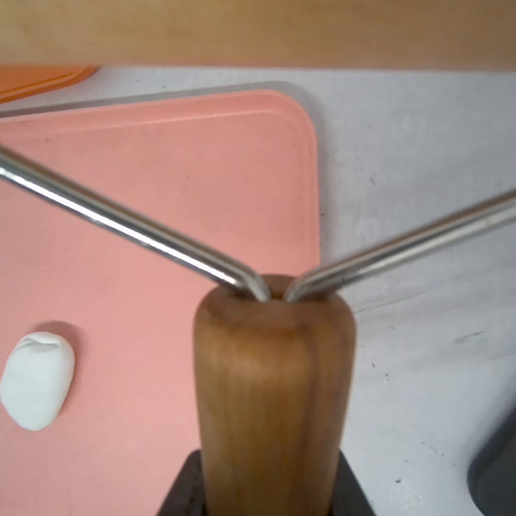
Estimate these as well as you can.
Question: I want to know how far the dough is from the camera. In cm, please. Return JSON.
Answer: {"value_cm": 23.9}

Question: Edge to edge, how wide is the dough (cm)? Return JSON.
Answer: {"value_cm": 4.4}

